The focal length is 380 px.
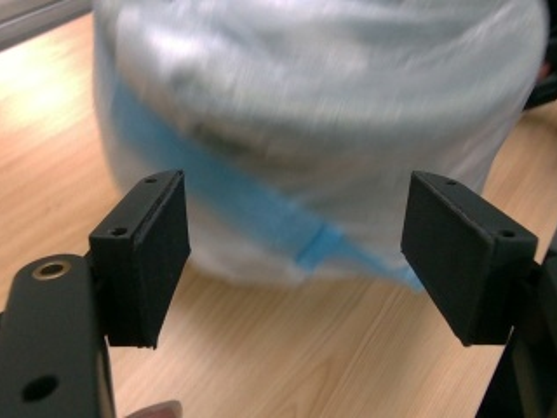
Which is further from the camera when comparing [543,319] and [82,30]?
[82,30]

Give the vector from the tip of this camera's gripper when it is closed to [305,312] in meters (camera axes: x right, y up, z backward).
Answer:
(0.017, -0.085, -0.184)

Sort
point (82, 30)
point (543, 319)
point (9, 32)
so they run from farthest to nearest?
1. point (9, 32)
2. point (82, 30)
3. point (543, 319)

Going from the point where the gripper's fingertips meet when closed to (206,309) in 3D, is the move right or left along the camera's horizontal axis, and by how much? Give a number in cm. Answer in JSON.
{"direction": "left", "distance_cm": 5.9}

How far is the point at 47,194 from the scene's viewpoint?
33.6 cm

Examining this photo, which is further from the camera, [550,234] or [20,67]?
[20,67]

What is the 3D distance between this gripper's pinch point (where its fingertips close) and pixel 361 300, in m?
0.218

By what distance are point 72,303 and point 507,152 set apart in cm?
44.8

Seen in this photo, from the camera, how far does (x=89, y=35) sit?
0.472 m

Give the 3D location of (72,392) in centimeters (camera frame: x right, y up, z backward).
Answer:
(-2.6, -2.3, -4.7)

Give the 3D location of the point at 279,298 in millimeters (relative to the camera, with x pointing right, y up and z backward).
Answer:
(1, -70, -297)

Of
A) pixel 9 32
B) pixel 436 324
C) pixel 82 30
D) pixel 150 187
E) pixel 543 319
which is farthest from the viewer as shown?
pixel 9 32

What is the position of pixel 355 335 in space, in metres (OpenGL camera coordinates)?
(0.059, -0.095, -0.286)

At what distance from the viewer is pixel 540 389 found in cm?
6.4

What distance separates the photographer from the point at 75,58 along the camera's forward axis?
0.445 meters

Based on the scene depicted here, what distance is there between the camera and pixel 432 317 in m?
0.298

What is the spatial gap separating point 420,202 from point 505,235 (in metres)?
0.028

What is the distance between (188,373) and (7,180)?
246mm

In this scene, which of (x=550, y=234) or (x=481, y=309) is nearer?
(x=481, y=309)

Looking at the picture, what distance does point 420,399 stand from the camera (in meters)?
0.264

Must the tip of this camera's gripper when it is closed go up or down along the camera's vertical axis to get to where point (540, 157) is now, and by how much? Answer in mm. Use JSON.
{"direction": "up", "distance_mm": 50}

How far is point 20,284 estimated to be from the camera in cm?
6.7

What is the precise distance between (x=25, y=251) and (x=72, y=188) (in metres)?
0.067

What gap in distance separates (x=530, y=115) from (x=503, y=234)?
0.453m

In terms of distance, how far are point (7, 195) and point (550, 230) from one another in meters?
0.496

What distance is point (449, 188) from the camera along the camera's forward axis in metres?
0.096

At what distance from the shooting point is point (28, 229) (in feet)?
1.032
